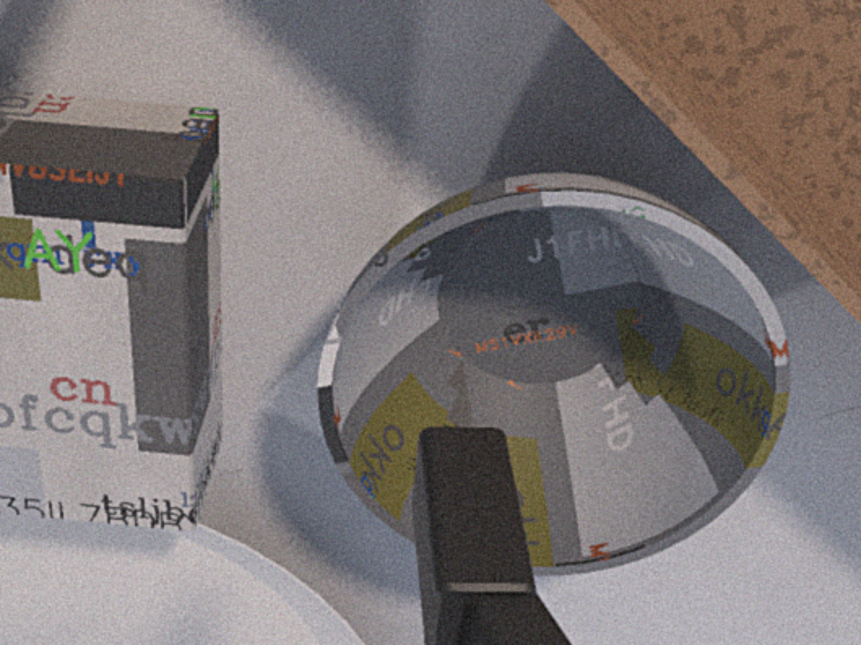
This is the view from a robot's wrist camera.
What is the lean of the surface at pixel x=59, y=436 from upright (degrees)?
90
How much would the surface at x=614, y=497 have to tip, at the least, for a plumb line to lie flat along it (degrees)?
21
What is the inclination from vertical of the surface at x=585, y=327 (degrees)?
90
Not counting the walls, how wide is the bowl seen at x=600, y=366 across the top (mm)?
88
